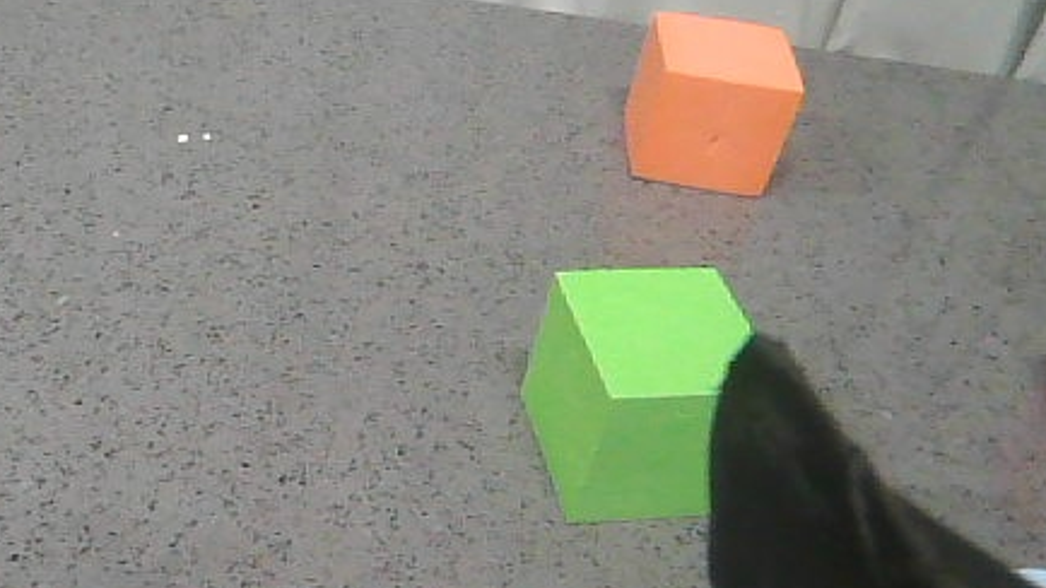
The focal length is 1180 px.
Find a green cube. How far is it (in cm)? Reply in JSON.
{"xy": [637, 343], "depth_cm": 38.6}
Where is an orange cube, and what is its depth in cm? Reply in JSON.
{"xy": [714, 107], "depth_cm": 53.8}
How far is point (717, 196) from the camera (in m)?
0.564
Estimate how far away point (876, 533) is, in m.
0.080
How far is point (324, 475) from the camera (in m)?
0.408
